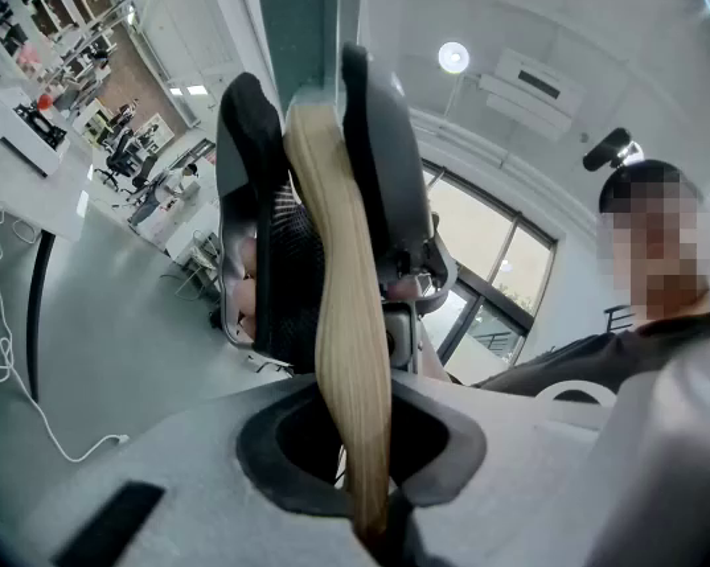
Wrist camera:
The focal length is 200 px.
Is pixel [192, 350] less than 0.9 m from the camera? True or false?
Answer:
False
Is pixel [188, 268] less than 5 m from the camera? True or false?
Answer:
True
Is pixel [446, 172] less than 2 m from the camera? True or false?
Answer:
False
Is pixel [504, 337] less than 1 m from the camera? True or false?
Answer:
False
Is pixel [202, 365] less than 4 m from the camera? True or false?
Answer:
True
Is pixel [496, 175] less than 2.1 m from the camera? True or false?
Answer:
False
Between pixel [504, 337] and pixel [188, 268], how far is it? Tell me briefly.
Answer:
Around 4.74 m.
